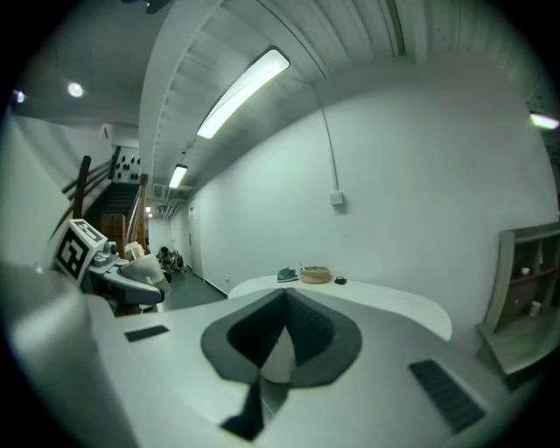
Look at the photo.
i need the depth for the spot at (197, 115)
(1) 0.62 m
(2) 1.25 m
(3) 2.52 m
2
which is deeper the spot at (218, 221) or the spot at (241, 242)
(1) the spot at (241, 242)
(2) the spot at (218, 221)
2
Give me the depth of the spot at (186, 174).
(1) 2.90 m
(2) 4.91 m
1
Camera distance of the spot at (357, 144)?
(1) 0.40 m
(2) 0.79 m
2
